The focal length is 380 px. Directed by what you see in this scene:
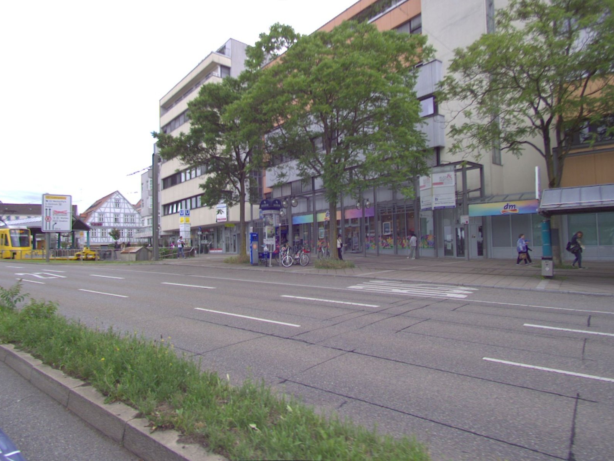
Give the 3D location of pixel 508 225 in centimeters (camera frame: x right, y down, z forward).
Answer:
(1242, -31, 2443)

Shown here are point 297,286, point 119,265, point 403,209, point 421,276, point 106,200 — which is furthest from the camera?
point 106,200

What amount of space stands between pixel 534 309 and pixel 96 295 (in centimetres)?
1147

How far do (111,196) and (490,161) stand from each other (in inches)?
2643

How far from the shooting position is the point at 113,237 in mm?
64681

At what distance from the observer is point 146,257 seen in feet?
95.3

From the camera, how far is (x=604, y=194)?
43.8 feet

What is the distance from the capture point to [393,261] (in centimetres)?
2390

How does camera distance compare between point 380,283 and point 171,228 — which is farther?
point 171,228

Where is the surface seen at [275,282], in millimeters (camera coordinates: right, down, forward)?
(-1305, 2050, 15509)

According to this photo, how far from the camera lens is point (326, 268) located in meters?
19.5

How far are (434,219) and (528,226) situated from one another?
557 cm

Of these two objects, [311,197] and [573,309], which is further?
[311,197]

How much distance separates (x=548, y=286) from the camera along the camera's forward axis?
42.7ft

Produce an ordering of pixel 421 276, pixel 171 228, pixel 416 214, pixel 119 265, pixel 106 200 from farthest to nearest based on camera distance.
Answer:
pixel 106 200, pixel 171 228, pixel 416 214, pixel 119 265, pixel 421 276

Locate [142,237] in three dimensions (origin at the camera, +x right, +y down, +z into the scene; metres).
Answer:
(-27.31, 1.21, 62.00)

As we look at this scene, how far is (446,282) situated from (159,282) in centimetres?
1078

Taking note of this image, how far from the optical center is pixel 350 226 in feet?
110

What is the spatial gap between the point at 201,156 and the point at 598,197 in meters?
21.3

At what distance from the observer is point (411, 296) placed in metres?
11.3

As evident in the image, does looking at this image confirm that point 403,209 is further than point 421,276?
Yes

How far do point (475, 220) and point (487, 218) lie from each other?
0.77m

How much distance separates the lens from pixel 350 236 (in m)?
33.9
